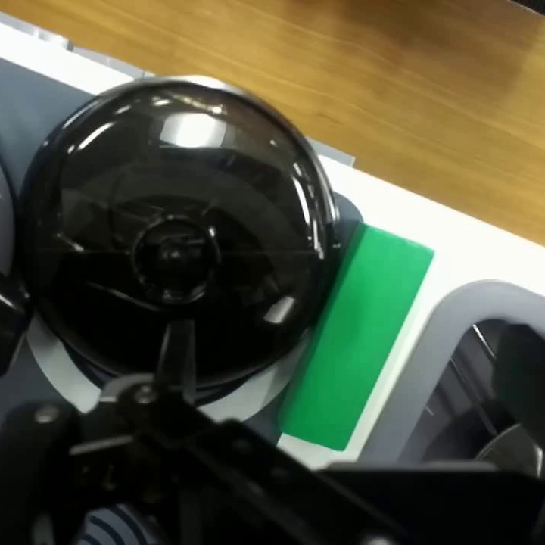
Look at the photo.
| length of the green block | 88 mm |
| the dark lid @ (179, 228) → the white worktop @ (517, 263) length | 136 mm |
| width across the green block | 29 mm |
